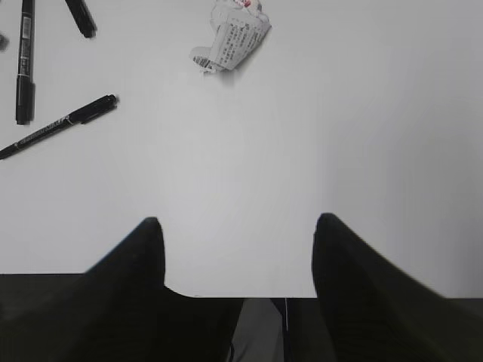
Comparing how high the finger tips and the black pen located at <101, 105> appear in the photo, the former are lower.
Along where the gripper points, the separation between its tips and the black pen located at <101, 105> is 9.8 in.
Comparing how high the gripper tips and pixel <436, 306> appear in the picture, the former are higher.
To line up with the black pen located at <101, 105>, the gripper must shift left.
